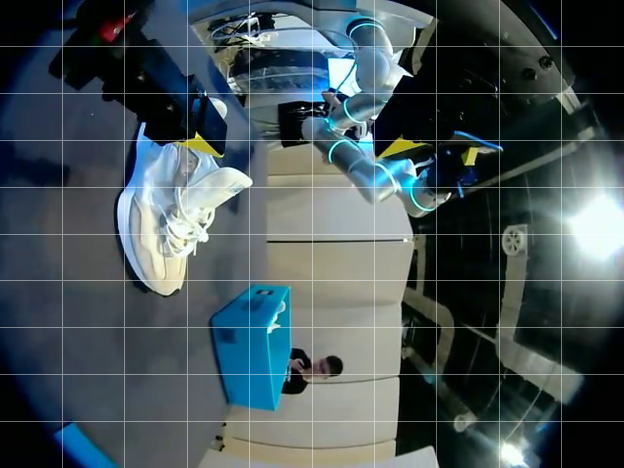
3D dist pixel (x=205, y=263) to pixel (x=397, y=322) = 1.98 m
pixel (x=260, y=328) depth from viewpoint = 0.41 m
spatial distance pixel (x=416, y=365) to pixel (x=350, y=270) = 5.07 m
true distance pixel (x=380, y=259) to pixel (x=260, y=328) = 1.52 m
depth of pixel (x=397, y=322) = 1.74 m
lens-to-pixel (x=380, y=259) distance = 1.70 m
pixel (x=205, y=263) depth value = 0.42 m
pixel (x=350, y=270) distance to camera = 1.75 m
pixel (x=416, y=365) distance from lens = 4.09 m
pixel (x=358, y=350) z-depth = 1.65 m
